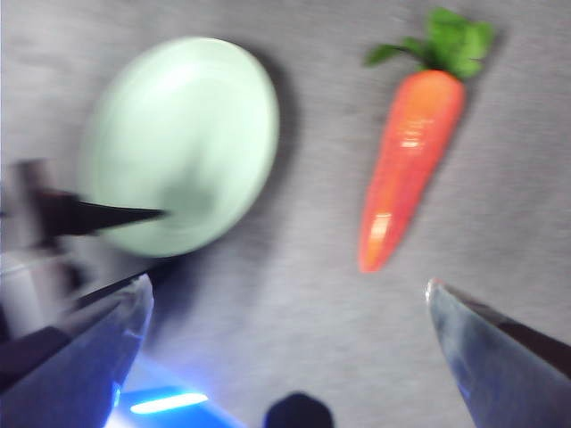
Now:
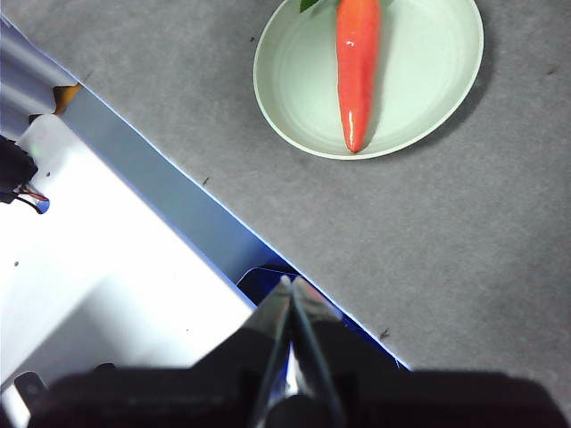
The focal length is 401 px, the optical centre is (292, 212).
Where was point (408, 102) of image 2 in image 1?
[230, 178]
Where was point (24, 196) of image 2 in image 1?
out of view
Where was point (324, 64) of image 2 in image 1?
[154, 158]
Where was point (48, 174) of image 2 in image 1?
out of view
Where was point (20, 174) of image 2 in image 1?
out of view
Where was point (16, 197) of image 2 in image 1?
out of view
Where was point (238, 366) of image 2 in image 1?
on the gripper
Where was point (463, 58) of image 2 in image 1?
[263, 124]
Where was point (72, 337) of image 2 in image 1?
out of view
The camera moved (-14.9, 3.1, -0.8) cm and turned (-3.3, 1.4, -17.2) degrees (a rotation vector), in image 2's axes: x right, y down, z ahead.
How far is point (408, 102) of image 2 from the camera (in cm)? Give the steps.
Same point in image 1: (230, 178)
Lens distortion: small
With the camera's turn undone = (230, 178) rotated by (3.3, -1.4, 17.2) degrees = (236, 136)
Shift in x = 236 - 408 = -172 px
Pixels from centre = 236 - 292 = -56 px
Depth = (focal length · move right - pixels from centre · move ahead) / shift = (401 · (-14.9) - (-56) · (-0.8)) / (-172) = (-5974.9 - 44.8) / (-172) = -6019.7 / (-172) = 35.0 cm
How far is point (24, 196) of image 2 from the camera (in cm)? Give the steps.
Same point in image 1: out of view, so can't triangulate
Estimated depth ≈ 45.7 cm
